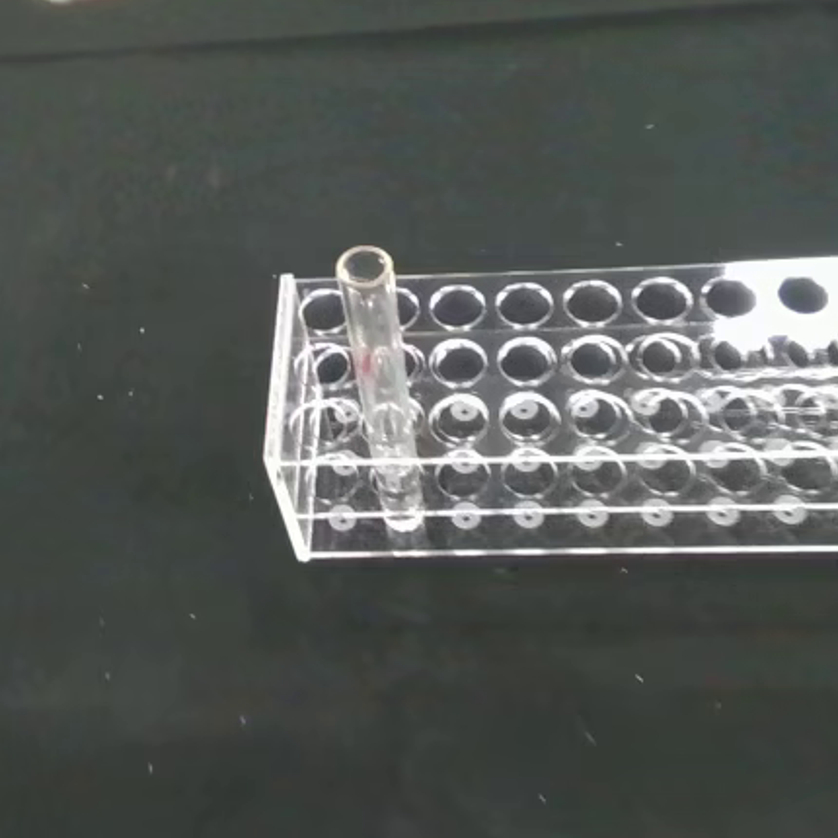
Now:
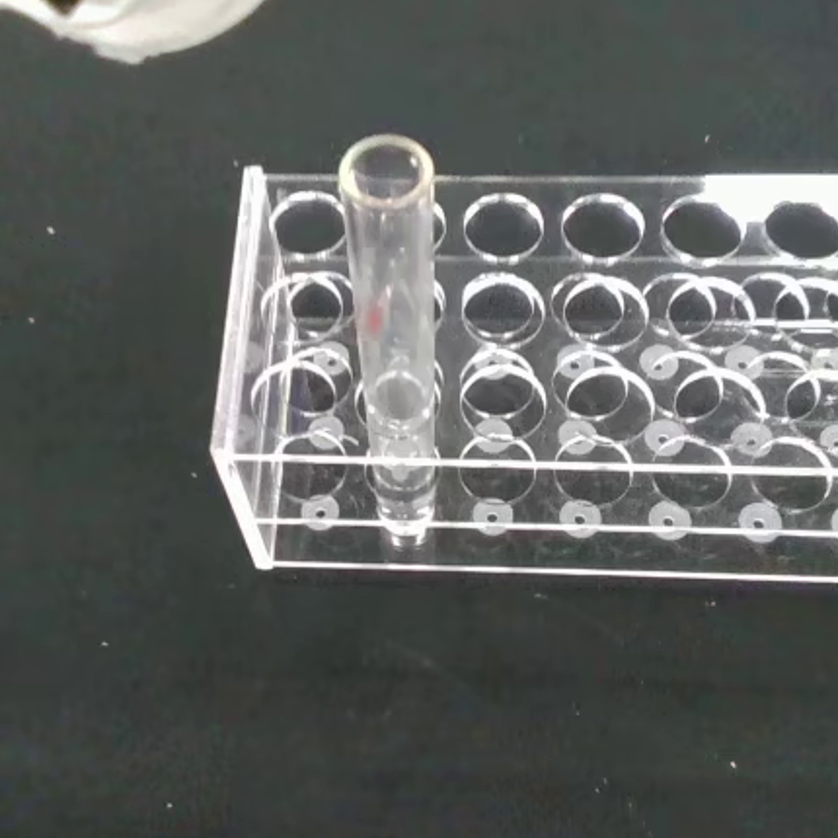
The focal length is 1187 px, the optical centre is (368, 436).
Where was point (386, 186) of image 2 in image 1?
[366, 275]
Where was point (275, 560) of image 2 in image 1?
[312, 551]
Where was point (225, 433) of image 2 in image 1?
[273, 448]
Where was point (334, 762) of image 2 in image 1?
[357, 688]
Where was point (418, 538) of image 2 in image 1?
[413, 530]
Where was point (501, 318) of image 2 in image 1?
[464, 373]
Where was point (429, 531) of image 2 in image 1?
[421, 523]
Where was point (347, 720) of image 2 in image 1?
[366, 659]
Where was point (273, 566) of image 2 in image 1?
[311, 557]
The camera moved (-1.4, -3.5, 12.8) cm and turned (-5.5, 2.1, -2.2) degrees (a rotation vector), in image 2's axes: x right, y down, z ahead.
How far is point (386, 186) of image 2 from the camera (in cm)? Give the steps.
In image 1: (366, 275)
Lens distortion: small
Corrected for the turn = (366, 275) rotated by (5.5, -2.1, 2.2) degrees = (331, 156)
Disparity in x = 331 - 386 = -55 px
Pixels from centre = 331 - 368 = -37 px
Depth = (focal length × move right - pixels from centre × move ahead) / disparity = (1187 × (-1.4) - (-37) × 12.8) / (-55) = (-1661.8 - (-473.6)) / (-55) = -1188.2 / (-55) = 21.6 cm
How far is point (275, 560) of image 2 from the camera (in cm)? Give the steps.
In image 1: (312, 551)
Lens distortion: small
Corrected for the turn = (312, 551) rotated by (5.5, -2.1, 2.2) degrees = (266, 434)
Disparity in y = 434 - 560 = -126 px
Pixels from centre = 434 - 436 = -2 px
Depth = (focal length × move down - pixels from centre × move ahead) / disparity = (1187 × (-3.5) - (-2) × 12.8) / (-126) = (-4154.5 - (-25.6)) / (-126) = -4128.9 / (-126) = 32.8 cm
